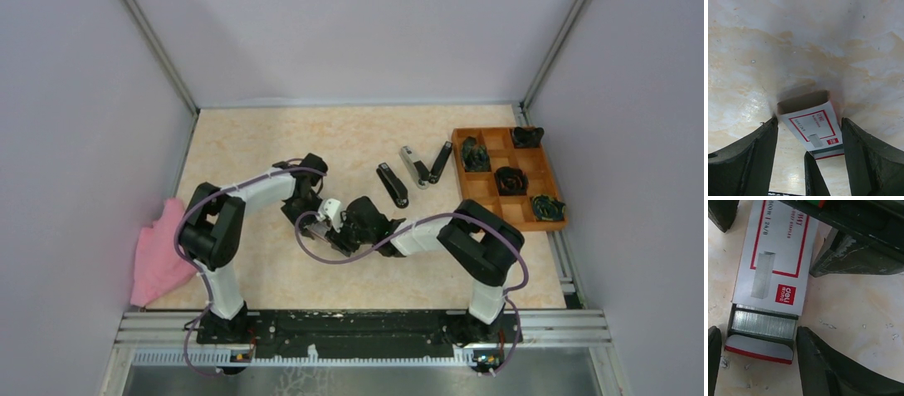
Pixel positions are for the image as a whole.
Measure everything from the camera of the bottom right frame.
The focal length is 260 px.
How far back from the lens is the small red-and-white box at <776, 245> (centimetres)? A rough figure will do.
Somewhere near 14 centimetres.
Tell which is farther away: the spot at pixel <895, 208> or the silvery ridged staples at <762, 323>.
The silvery ridged staples at <762, 323>, I'd say.
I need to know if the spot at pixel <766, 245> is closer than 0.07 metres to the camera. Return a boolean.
false
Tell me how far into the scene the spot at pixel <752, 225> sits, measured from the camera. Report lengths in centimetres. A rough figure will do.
Looks like 14 centimetres.
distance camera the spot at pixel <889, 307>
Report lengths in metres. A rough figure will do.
About 0.16 metres from the camera.
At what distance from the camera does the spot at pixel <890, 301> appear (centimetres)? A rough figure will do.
The depth is 16 centimetres.
